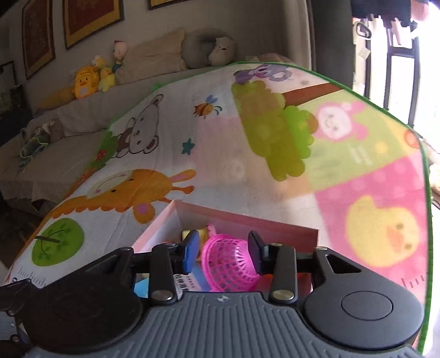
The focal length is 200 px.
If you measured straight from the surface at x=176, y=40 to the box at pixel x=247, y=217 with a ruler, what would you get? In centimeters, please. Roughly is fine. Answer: around 121 cm
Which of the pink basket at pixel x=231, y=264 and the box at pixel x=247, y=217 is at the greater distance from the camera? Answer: the box
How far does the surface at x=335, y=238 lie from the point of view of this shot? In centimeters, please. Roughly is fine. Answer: around 25 cm
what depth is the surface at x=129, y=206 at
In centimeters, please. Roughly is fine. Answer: around 38 cm
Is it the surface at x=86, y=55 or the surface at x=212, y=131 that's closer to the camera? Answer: the surface at x=212, y=131
